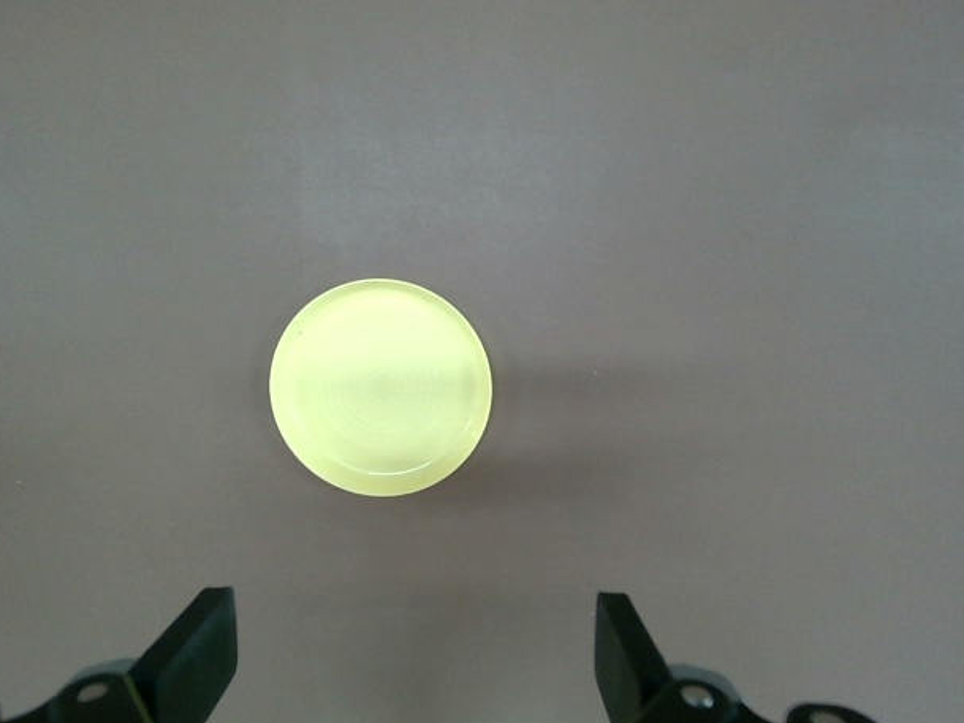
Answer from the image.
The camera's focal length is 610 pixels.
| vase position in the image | not in view |
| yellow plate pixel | (x=380, y=388) |
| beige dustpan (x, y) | not visible |
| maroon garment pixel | not in frame |
